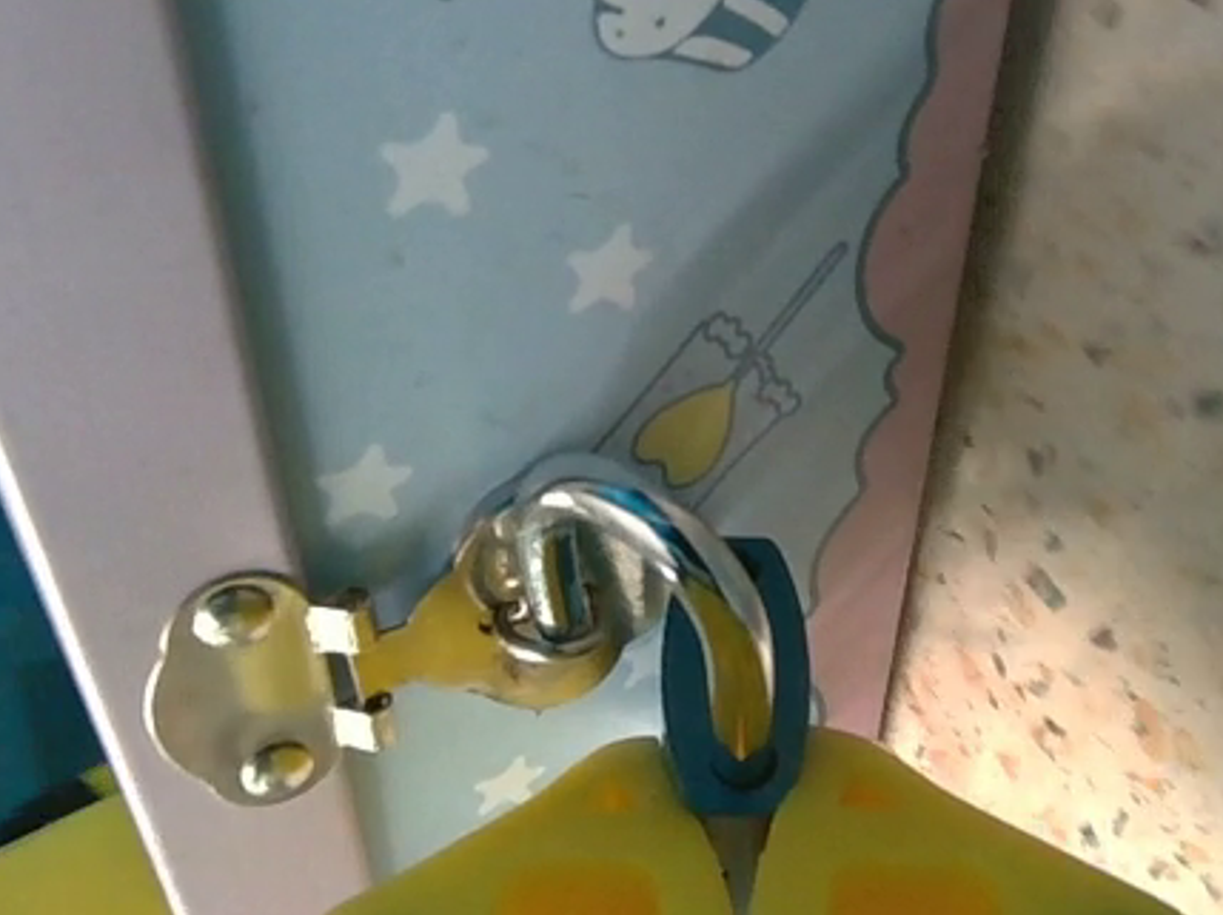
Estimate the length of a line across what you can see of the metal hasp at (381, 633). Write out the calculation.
Real span ≈ 4.2 cm
Edge pixels: (160, 657), (758, 594)
Apparent span = √((758 - 160)² + (657 - 594)²) = 601 px
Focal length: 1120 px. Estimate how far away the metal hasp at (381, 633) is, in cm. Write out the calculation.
Distance = focal length × real span / apparent span = 1120 × 4.2 / 601 = 7.8 cm
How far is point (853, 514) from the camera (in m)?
0.112
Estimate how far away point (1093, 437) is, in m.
0.099
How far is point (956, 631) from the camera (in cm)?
12.1
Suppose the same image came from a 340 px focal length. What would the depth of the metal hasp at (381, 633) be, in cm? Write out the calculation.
Distance = focal length × real span / apparent span = 340 × 4.2 / 601 = 2.4 cm
